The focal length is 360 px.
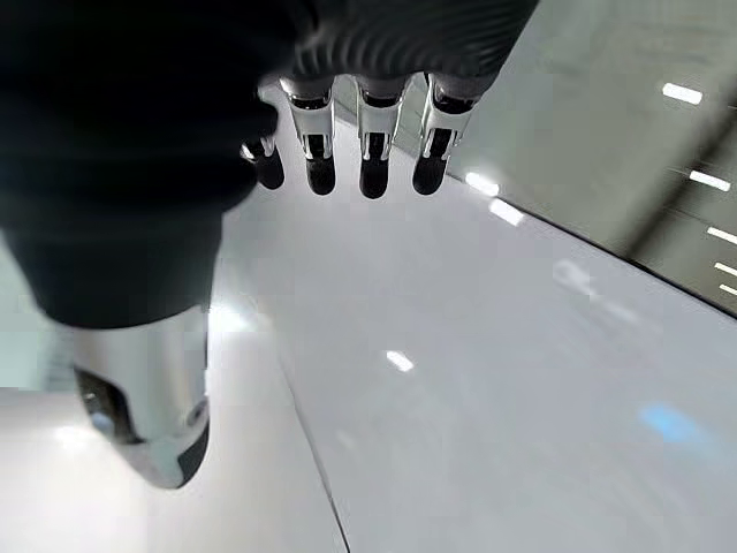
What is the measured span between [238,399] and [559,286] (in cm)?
64.0

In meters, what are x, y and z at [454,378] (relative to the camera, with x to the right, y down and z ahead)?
(0.171, 0.142, 0.603)

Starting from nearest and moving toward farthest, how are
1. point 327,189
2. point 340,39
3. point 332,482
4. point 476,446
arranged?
point 340,39
point 327,189
point 476,446
point 332,482

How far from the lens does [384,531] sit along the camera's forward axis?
23.80 inches

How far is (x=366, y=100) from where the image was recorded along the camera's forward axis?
0.15m

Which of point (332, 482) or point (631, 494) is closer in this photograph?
point (631, 494)

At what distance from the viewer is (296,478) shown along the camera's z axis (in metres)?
0.68

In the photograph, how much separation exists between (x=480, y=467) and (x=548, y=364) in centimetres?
17.7

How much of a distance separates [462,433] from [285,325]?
56.1cm

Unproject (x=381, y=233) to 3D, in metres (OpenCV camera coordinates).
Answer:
(0.071, -0.139, 0.845)

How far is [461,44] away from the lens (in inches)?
3.15

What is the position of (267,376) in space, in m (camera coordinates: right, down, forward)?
(-0.192, 0.192, 0.836)

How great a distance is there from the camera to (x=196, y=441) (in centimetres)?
9.9

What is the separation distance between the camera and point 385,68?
0.08 meters

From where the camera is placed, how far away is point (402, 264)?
2.512 ft

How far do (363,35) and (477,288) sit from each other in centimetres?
59.6

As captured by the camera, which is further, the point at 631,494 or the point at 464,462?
the point at 464,462

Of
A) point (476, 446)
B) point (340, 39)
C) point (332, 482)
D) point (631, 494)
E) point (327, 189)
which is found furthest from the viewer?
point (332, 482)

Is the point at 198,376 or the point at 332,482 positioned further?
the point at 332,482

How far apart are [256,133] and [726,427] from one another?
53.1 centimetres

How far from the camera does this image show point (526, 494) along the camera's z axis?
1.563 feet

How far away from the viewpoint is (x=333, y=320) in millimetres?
853

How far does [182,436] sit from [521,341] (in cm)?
54.5
